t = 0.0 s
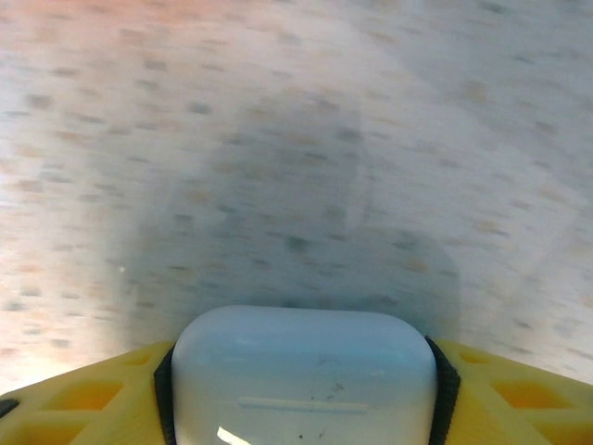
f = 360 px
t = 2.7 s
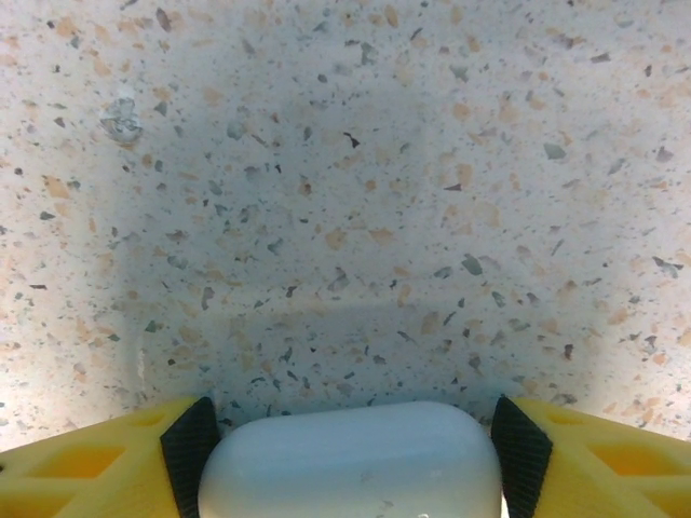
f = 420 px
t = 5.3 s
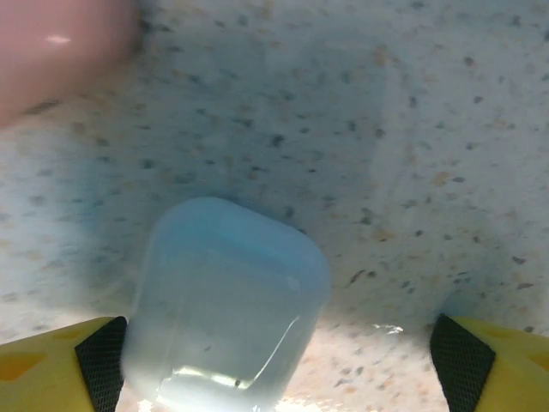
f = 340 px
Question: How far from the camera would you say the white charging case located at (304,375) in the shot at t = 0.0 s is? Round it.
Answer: 7 cm.

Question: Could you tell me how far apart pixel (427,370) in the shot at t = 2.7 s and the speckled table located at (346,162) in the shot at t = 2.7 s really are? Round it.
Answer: My estimate is 5 cm.

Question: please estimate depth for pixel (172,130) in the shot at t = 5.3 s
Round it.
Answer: The depth is 8 cm.

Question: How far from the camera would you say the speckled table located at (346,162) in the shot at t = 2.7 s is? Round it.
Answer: Looks like 8 cm.

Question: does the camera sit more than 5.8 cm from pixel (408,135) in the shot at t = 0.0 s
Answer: Yes

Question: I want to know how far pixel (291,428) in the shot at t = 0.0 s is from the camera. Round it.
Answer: 8 cm, roughly.

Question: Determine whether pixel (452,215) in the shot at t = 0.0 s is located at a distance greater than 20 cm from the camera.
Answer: No

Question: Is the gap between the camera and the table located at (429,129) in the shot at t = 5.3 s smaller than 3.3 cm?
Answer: No

